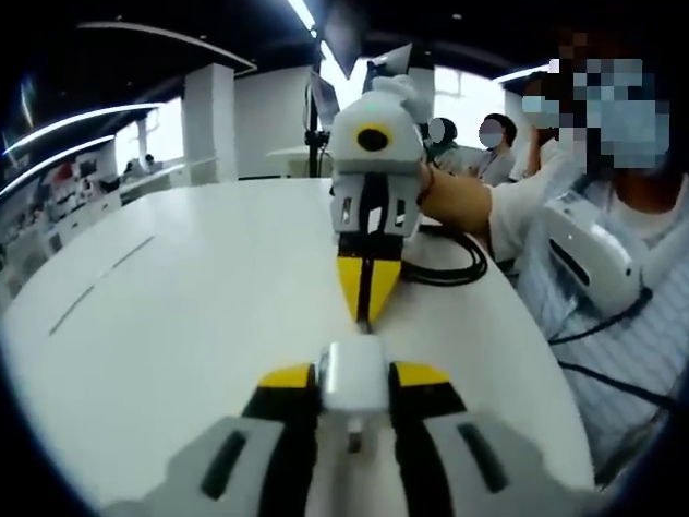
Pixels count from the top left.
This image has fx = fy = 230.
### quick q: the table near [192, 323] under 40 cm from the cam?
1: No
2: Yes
2: Yes

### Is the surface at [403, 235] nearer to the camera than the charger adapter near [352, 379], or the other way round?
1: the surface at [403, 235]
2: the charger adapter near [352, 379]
2: the charger adapter near [352, 379]

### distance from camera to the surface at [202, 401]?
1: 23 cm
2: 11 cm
2: 11 cm

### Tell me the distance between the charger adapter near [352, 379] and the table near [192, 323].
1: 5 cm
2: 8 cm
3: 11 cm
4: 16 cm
4: 16 cm

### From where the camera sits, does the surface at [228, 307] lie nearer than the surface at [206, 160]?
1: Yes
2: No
1: Yes

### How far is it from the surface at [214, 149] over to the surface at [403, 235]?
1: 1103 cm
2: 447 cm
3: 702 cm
2: 447 cm

